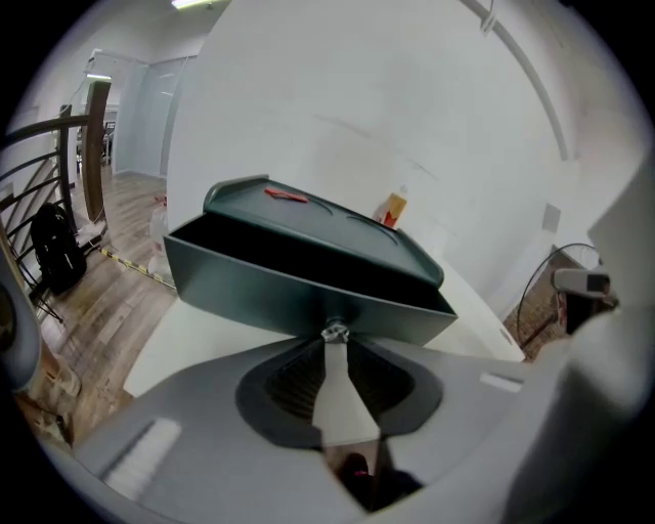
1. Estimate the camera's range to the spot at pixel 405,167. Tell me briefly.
I'd estimate 0.491m.
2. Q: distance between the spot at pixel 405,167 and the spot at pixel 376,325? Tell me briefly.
Roughly 0.600m in a straight line.
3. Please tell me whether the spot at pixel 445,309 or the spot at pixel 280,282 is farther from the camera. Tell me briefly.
The spot at pixel 445,309 is further away.
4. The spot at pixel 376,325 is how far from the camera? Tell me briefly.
Depth: 0.128m.
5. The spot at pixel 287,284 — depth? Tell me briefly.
Maybe 0.102m.
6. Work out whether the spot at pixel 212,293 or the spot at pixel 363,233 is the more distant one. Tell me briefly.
I'd go with the spot at pixel 363,233.
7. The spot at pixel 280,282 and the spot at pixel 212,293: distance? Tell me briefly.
Roughly 0.064m in a straight line.
